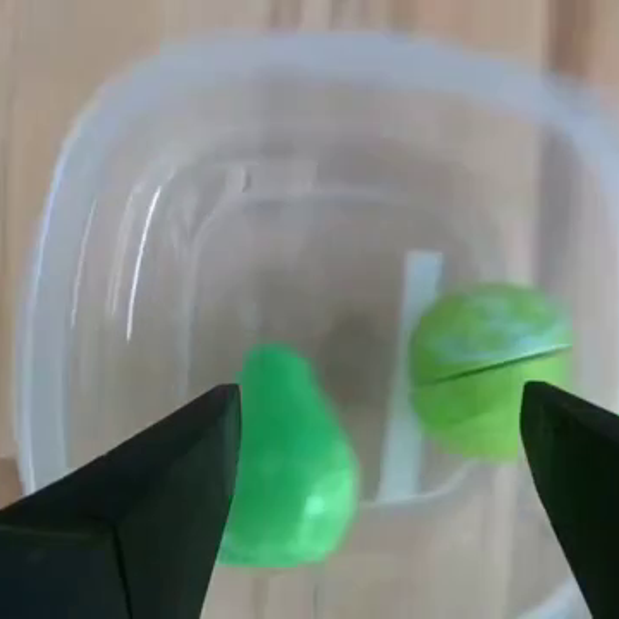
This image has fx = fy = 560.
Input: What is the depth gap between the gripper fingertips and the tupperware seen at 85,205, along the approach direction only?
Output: approximately 8.2 cm
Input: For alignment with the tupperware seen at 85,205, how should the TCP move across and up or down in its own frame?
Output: left: 9.0 cm; up: 2.5 cm
